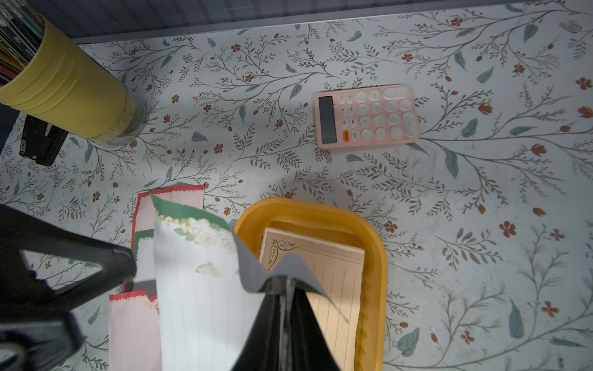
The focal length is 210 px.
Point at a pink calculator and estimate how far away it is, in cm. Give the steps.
Position in the image: (368, 115)
Edge pixels: (315, 120), (416, 112)
Apparent size = sqrt((416 - 315)**2 + (120 - 112)**2) = 101 px
Actual size ~ 14.4 cm
Depth = focal length * actual size / apparent size = 210 * 14.4 / 101 = 29.9 cm
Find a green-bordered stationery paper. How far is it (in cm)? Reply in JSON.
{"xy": [199, 289], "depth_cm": 11.7}
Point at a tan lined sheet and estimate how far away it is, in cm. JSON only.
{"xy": [334, 273], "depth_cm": 25.6}
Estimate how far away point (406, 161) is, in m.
0.290
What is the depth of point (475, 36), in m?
0.320
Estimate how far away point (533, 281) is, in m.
0.233
